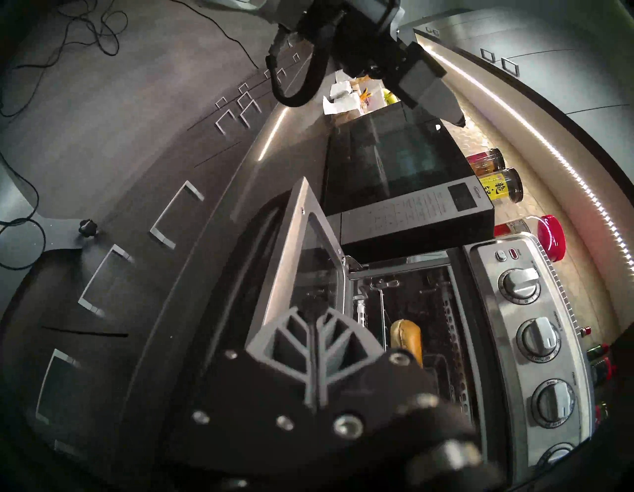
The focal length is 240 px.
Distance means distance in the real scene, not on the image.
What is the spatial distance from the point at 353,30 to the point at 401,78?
5.4cm

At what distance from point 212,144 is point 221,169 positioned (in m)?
0.22

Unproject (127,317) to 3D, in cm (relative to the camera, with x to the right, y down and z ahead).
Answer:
(-18.7, 7.8, 21.7)

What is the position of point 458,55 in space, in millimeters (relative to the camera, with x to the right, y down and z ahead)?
(734, -937, 1030)

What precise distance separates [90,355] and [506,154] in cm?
129.4

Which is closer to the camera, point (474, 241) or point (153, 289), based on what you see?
point (153, 289)

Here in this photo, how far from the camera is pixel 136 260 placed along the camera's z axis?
30.4 centimetres

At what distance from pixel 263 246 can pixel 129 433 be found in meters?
0.18

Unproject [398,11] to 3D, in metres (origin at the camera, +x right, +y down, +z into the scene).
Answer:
(0.068, -0.184, 0.159)

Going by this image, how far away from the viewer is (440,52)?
1.32 metres

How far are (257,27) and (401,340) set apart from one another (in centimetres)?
333.4

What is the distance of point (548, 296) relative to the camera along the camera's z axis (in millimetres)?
230

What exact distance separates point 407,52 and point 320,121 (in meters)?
0.60

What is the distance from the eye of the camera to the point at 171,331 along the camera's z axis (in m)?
0.18

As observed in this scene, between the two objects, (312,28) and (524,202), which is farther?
(524,202)

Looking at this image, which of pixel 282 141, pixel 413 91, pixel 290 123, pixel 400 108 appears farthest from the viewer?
pixel 400 108

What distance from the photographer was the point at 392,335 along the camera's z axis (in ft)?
1.08

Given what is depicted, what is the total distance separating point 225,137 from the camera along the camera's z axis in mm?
530

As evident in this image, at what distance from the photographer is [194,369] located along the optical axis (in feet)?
0.57

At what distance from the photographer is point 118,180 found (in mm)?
903

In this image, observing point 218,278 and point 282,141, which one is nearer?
point 218,278

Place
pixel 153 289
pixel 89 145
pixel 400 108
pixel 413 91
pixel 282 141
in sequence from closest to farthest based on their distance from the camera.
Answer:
pixel 413 91 < pixel 153 289 < pixel 282 141 < pixel 400 108 < pixel 89 145

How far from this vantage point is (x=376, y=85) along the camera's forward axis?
114.3 cm
